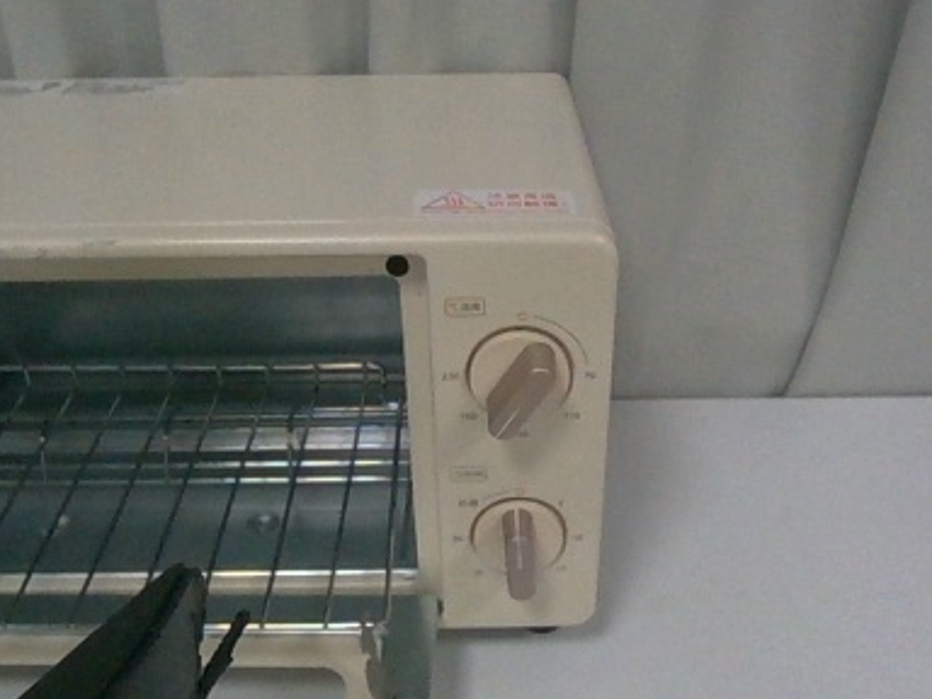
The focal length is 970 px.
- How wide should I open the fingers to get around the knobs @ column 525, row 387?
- approximately 1.4 in
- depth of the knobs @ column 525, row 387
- approximately 12.9 in
